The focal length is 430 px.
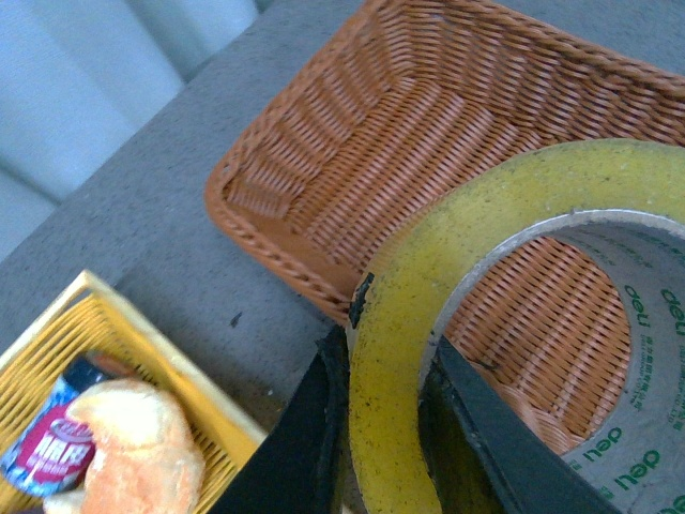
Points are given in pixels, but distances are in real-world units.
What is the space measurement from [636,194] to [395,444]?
6.9 centimetres

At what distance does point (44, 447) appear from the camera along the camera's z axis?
24.6cm

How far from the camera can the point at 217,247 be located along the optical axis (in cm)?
34.1

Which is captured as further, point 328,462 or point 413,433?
point 413,433

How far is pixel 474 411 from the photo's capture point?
0.07 m

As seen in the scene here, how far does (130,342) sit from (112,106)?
0.712 ft

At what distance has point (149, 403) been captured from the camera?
0.784ft

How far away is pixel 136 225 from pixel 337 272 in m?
0.19

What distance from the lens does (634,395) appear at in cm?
12.9

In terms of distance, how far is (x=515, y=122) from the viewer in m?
0.33

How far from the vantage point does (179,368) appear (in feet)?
0.80

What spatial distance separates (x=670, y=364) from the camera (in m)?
0.12

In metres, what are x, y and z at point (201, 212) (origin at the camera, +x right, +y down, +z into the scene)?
(-0.117, -0.043, 0.356)

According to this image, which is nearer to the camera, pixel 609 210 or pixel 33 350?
pixel 609 210

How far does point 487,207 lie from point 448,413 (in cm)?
4.0

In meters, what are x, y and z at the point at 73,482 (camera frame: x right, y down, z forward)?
(-0.165, 0.134, 0.260)

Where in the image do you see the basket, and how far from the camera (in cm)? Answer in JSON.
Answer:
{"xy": [428, 140], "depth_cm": 33.4}

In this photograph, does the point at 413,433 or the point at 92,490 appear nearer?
the point at 413,433
